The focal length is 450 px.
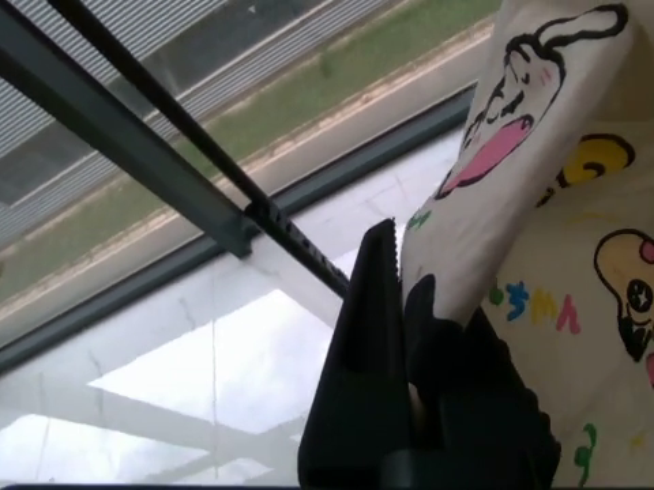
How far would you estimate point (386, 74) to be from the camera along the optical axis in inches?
46.55

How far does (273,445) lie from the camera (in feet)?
3.23

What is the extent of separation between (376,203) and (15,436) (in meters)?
1.22

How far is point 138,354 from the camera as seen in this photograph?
4.222 ft

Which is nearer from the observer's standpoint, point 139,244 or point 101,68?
point 101,68

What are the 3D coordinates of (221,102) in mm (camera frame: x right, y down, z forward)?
(-264, -361, 1152)

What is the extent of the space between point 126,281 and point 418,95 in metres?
1.05

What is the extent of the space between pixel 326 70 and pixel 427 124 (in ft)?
1.01

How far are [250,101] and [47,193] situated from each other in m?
0.57

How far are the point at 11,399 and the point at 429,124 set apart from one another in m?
1.49

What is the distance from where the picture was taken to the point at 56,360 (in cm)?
142.4

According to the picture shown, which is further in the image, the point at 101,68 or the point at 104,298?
the point at 104,298

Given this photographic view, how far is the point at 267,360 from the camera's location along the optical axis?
110.0 cm

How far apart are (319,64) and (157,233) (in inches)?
26.80

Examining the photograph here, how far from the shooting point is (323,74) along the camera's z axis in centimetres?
115.4

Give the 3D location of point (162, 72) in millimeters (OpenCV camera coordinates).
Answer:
(-376, -399, 1060)

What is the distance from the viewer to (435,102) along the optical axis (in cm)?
123.2

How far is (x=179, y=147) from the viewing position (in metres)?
1.20

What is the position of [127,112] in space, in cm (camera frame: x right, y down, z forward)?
(-45.4, -30.5, 105.8)

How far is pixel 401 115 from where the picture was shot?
1.25 m

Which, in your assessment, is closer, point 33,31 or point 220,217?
point 33,31
